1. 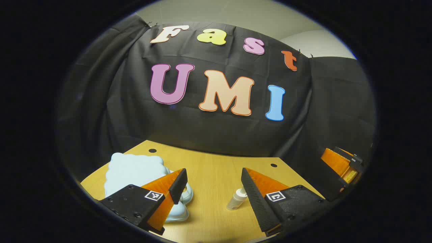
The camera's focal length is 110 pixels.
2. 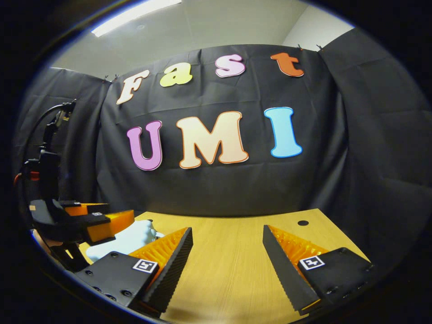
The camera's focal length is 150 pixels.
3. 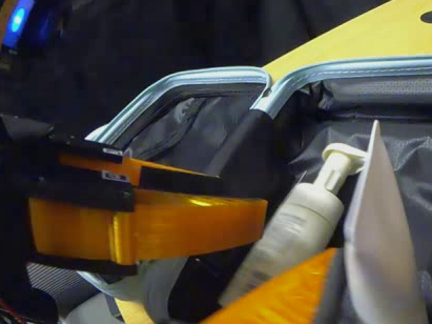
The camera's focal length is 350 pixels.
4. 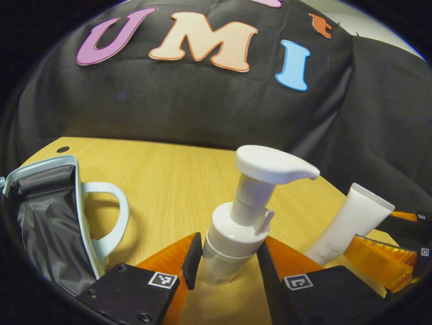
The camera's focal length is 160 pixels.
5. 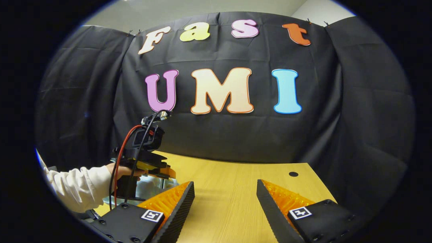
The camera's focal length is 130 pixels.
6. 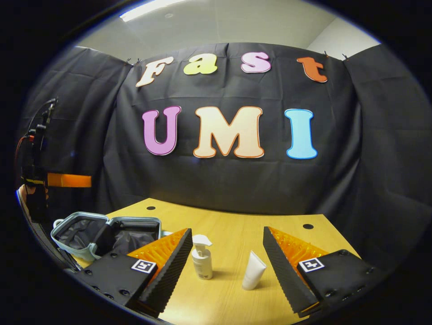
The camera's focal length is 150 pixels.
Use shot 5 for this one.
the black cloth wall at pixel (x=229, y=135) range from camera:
77.7 cm
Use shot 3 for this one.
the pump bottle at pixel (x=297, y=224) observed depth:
23.9 cm
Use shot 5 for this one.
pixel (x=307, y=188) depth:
43.0 cm
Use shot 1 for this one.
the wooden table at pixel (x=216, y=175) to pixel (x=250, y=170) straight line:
43.9 cm
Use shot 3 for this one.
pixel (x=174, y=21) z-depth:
81.8 cm
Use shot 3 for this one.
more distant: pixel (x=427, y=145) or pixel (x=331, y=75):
pixel (x=331, y=75)
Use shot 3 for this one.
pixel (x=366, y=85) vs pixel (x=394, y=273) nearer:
pixel (x=394, y=273)
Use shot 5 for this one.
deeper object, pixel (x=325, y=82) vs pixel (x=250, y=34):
pixel (x=250, y=34)
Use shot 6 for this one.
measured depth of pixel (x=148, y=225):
51.4 cm
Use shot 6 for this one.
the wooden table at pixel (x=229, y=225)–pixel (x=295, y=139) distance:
62.2 cm
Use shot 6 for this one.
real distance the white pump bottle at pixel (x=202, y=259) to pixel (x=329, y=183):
80.9 cm
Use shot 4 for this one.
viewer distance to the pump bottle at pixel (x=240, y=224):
9.5 cm
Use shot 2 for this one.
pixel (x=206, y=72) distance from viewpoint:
89.5 cm
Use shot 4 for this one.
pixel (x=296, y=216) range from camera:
30.1 cm
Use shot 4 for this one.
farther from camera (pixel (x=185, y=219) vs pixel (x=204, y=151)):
pixel (x=204, y=151)
